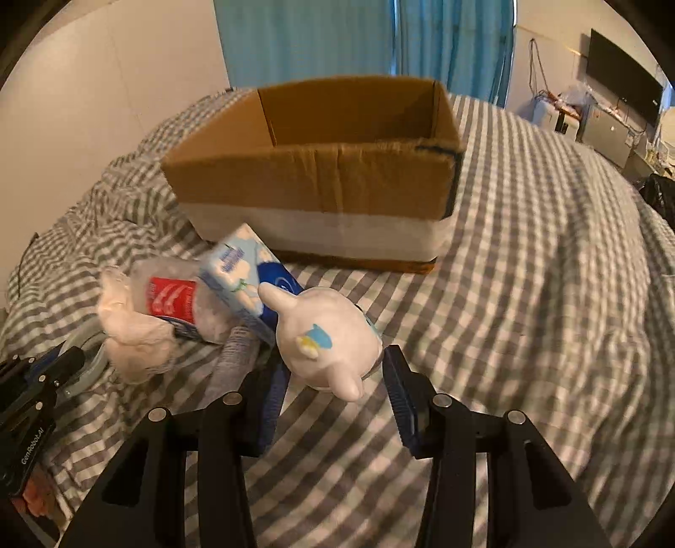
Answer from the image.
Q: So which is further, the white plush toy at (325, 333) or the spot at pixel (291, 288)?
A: spot at pixel (291, 288)
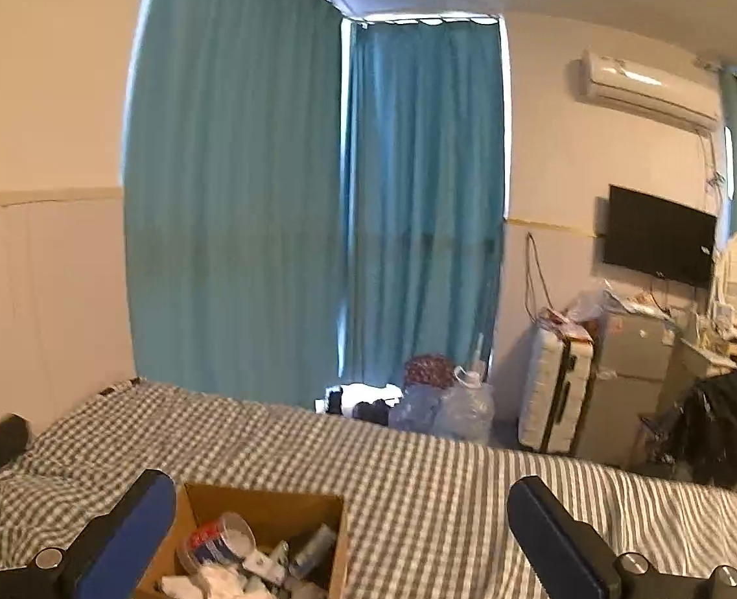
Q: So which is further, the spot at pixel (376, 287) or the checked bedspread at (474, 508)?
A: spot at pixel (376, 287)
